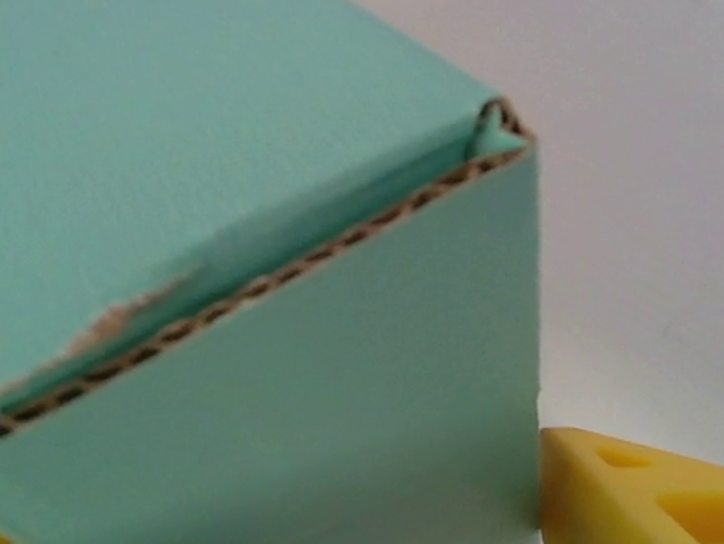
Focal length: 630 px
(1) How far from the camera would you say the spot at pixel <385, 451> is? Answer in a sentence.
Solution: The z-distance from the camera to the spot at pixel <385, 451> is 2.9 in.
(2) in the picture how much farther away the spot at pixel <676, 182> is than the spot at pixel <316, 192>
Answer in a sentence.
Solution: The depth gap between the spot at pixel <316, 192> and the farther spot at pixel <676, 182> is 6.3 in.
(3) Is it more than 0.8 in from the camera to the spot at pixel <32, 359>? Yes or no?
Solution: yes
(4) For this image, determine the depth of the spot at pixel <414, 55>. Answer in a sentence.
Solution: Relative to the camera, the spot at pixel <414, 55> sits at a depth of 2.5 in.
(5) Out of the spot at pixel <547, 216> and the spot at pixel <456, 411>, which one is the farther away? Answer in a sentence.
Solution: Looking at the spot at pixel <547, 216> and the spot at pixel <456, 411>, the one further back is the spot at pixel <547, 216>.
(6) What's the straight distance from the spot at pixel <316, 192> over to the spot at pixel <547, 216>? Answer in a sentence.
Solution: The distance separating the spot at pixel <316, 192> and the spot at pixel <547, 216> is roughly 7.1 in.
